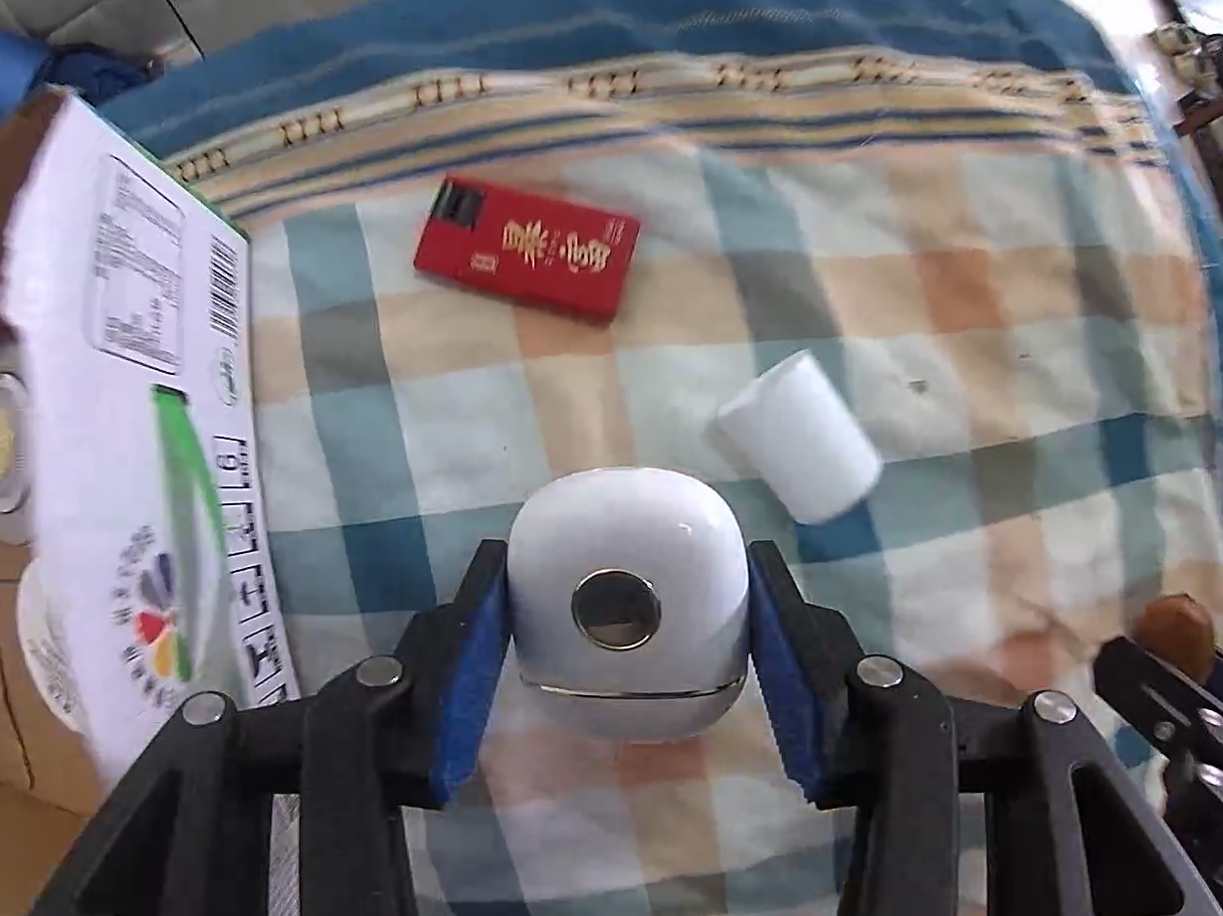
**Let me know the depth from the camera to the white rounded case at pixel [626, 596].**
100 millimeters

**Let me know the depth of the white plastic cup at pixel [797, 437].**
167 millimeters

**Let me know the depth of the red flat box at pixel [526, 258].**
187 millimeters

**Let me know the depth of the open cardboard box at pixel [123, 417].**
108 millimeters

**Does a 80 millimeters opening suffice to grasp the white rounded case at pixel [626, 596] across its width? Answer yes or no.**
Yes

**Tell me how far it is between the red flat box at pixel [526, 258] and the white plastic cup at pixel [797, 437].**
99 millimeters

